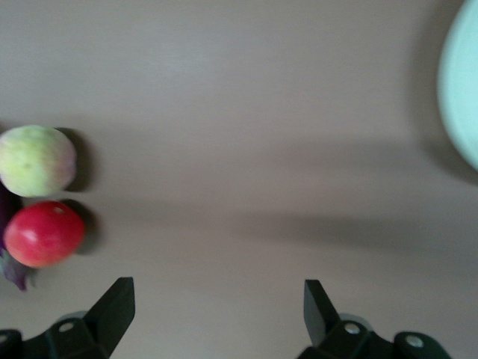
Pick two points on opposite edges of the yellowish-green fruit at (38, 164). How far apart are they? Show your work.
Real span ~ 7.7 cm
Opposite edges: (38, 126), (38, 196)
Span in the image = 196 - 126 = 70 px
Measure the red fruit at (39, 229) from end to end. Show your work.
Real span ~ 7.5 cm
Opposite edges: (20, 210), (66, 257)
Span in the image = sqrt((66 - 20)**2 + (257 - 210)**2) = 66 px
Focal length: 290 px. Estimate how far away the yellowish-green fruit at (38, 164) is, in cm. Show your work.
Distance from the camera = focal length * real span / span in the image = 290 * 7.7 / 70 = 31.9 cm
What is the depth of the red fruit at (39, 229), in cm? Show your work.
Distance from the camera = focal length * real span / span in the image = 290 * 7.5 / 66 = 33.0 cm
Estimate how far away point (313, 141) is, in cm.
30.7
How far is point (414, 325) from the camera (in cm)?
34.2
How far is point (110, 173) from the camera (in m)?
0.358
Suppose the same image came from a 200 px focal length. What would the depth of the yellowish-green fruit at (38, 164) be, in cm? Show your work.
Distance from the camera = focal length * real span / span in the image = 200 * 7.7 / 70 = 22.0 cm
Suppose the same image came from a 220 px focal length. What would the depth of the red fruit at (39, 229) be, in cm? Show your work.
Distance from the camera = focal length * real span / span in the image = 220 * 7.5 / 66 = 25.0 cm
